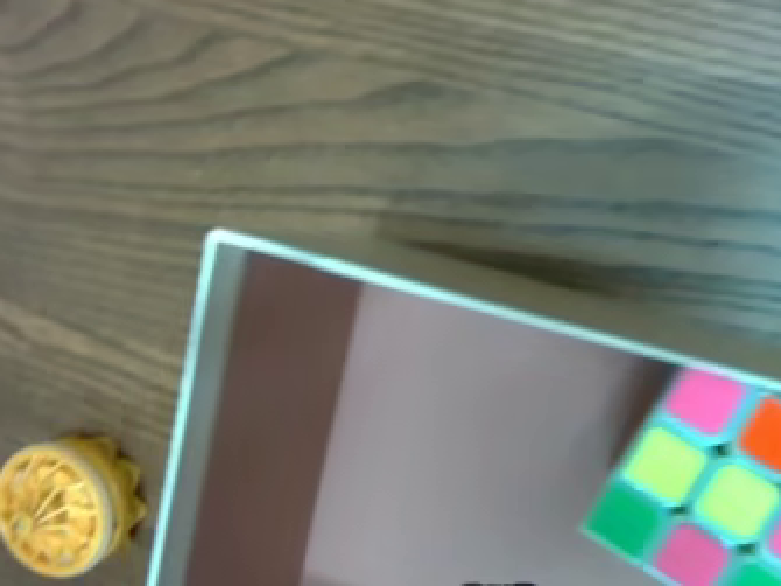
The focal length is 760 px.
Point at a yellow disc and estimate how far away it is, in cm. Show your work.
Position in the image: (66, 505)
Opposite edges: (53, 441), (83, 573)
Span in the image = √((83 − 53)² + (573 − 441)²) = 135 px
Actual span ≈ 5.1 cm
Distance = focal length × actual span ÷ span in the image = 760 × 5.1 ÷ 135 = 28.7 cm
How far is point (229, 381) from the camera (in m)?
0.20
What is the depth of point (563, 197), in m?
0.24
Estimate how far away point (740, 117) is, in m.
0.23
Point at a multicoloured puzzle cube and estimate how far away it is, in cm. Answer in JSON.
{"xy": [744, 491], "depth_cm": 18.3}
